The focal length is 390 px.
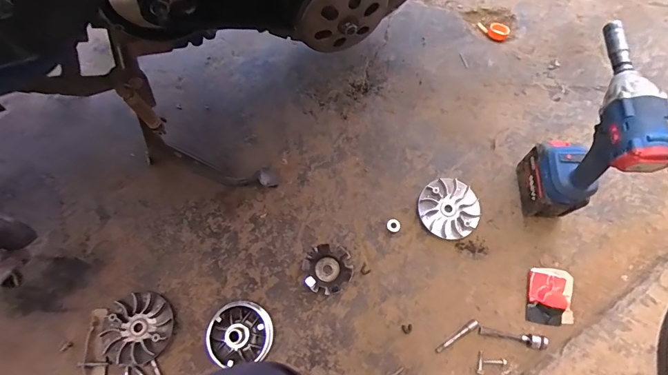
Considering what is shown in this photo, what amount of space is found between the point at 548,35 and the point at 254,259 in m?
0.791

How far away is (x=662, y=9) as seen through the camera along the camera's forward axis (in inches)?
35.03

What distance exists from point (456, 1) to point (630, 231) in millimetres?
604

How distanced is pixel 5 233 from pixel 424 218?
1.901 ft

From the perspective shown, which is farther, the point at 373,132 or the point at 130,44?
the point at 373,132

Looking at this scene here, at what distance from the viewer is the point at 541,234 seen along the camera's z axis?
702mm

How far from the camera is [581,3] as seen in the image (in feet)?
2.960

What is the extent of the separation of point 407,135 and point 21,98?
0.718 m

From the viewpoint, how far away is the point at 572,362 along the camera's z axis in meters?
0.599

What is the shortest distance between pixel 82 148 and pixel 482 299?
2.802 feet

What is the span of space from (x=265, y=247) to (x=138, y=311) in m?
0.227

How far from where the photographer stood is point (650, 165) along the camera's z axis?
0.466 meters

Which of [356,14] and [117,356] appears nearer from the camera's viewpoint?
[356,14]

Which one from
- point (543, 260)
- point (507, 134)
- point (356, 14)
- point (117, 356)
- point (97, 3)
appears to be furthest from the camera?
point (507, 134)

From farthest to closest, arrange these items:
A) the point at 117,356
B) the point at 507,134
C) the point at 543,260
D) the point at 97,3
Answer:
the point at 507,134 → the point at 543,260 → the point at 117,356 → the point at 97,3

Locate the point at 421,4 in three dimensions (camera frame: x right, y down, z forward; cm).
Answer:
(19.9, -41.4, 87.7)

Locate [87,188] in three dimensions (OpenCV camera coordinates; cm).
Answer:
(-44.6, 0.2, 70.0)

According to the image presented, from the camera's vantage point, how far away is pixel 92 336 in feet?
2.033

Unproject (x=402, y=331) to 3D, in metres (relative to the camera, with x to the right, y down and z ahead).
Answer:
(0.113, 0.238, 0.641)

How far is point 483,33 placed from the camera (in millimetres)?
861

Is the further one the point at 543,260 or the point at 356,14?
the point at 543,260

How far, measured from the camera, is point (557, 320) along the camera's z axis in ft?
2.117

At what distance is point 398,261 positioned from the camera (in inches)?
26.80
